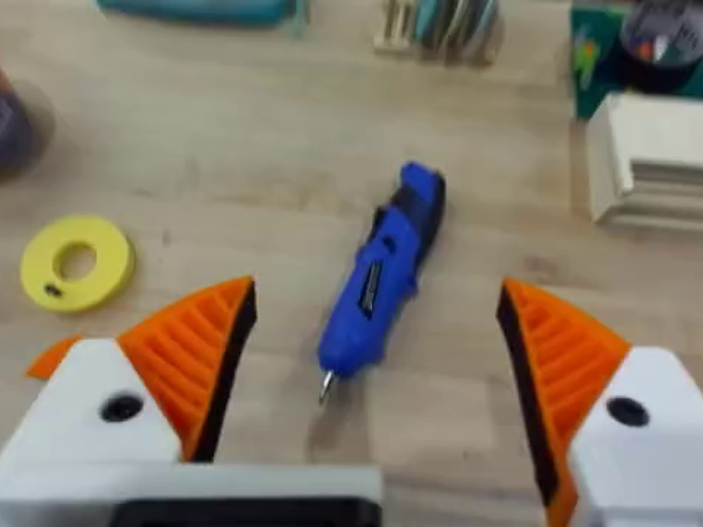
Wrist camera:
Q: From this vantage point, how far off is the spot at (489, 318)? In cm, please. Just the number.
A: 45.3
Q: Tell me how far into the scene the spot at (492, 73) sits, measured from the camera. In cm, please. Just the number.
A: 58.1
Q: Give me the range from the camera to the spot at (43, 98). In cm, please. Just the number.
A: 54.9
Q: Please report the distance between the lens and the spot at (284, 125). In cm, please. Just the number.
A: 54.5
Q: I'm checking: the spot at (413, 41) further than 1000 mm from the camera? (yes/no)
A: No.
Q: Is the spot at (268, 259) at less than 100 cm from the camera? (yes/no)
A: Yes.
